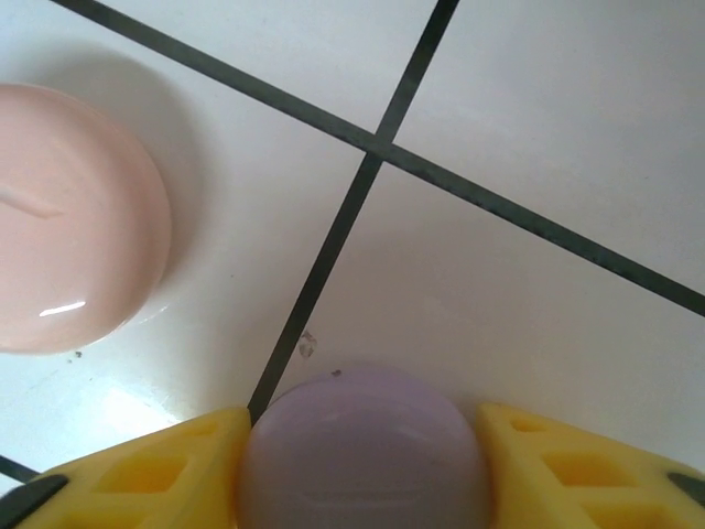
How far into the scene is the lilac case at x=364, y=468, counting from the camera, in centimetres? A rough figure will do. It's about 8 centimetres away.
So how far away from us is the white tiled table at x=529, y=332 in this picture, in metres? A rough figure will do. Estimated at 0.09 metres.
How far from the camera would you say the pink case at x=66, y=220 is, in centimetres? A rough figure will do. That's 7 centimetres.
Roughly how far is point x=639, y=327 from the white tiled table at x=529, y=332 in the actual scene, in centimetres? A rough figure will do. Close to 2 centimetres.
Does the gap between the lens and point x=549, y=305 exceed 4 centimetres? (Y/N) Y
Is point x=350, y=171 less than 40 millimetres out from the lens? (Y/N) N
